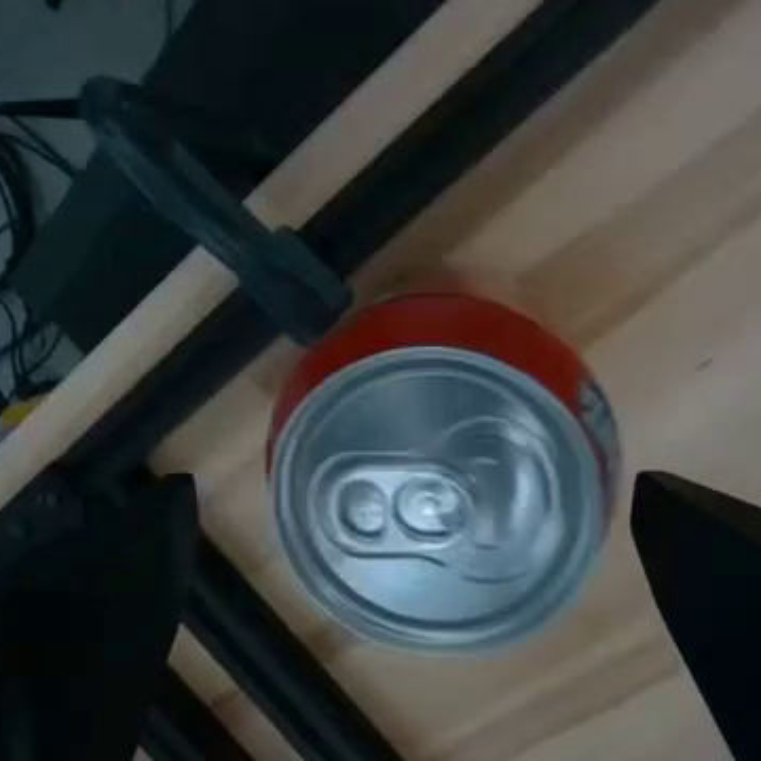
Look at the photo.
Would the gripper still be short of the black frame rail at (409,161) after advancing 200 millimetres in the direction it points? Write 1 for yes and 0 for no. 0
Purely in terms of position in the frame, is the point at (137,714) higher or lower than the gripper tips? lower
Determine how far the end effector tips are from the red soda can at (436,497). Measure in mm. 5 millimetres
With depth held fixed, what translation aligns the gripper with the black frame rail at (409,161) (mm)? right 8 millimetres, up 49 millimetres
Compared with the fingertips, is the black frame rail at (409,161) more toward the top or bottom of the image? top
